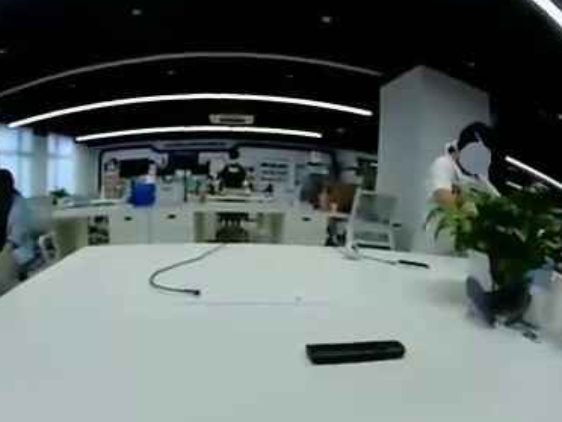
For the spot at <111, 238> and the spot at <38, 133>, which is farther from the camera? The spot at <38, 133>.
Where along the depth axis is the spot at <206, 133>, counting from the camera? About 4.88 meters.
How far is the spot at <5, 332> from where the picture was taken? About 0.36 meters.
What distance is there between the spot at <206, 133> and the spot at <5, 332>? About 4.78 meters.
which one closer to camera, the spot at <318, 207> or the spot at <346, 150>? The spot at <318, 207>.
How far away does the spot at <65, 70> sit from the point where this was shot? About 3.01 meters.
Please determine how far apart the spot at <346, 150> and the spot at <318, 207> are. About 2.11 meters.
